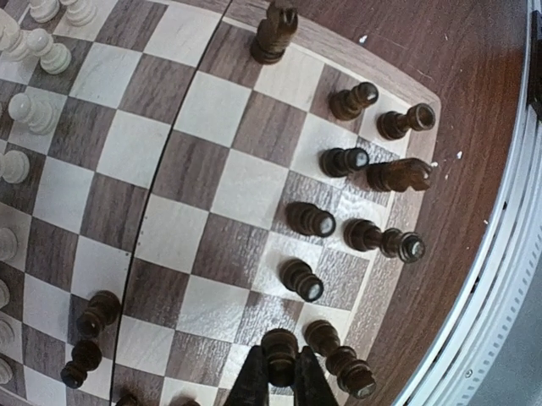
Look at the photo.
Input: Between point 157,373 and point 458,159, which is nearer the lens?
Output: Point 157,373.
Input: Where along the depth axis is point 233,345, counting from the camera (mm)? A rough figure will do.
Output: ~134 mm.
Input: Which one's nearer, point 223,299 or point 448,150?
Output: Point 223,299.
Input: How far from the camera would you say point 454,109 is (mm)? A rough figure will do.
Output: ~191 mm.
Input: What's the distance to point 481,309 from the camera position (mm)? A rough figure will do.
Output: ~215 mm.
